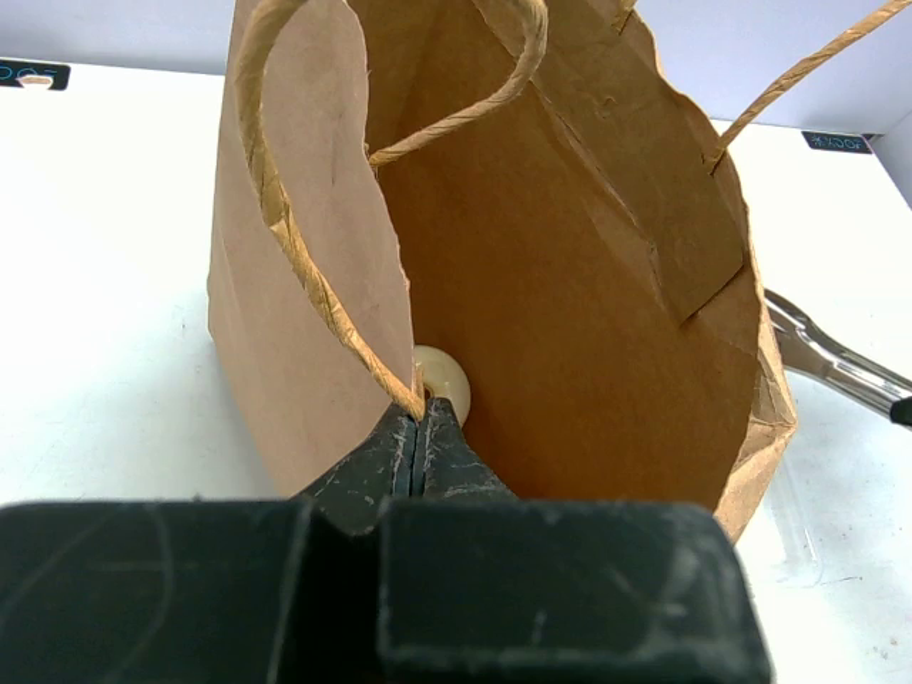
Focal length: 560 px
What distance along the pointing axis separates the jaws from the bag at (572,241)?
12.5 centimeters

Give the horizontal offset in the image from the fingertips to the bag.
6.4 centimeters right

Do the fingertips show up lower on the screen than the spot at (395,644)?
no

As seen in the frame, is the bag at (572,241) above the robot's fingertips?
yes

